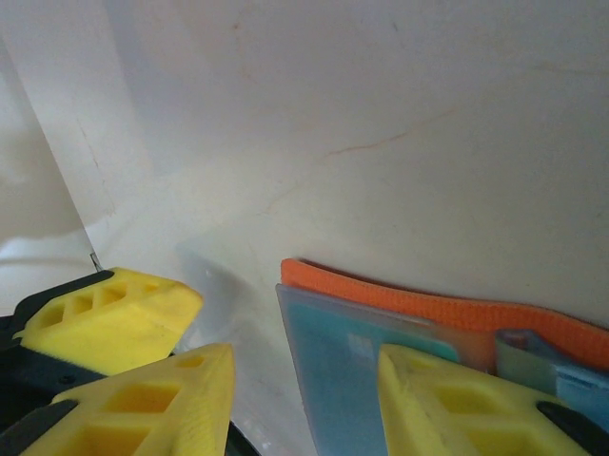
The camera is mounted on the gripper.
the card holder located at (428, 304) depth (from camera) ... 86 millimetres
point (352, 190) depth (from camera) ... 94 millimetres
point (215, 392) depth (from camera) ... 76 millimetres
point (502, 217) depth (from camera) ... 68 millimetres
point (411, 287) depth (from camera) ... 93 millimetres
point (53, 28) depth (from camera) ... 235 millimetres
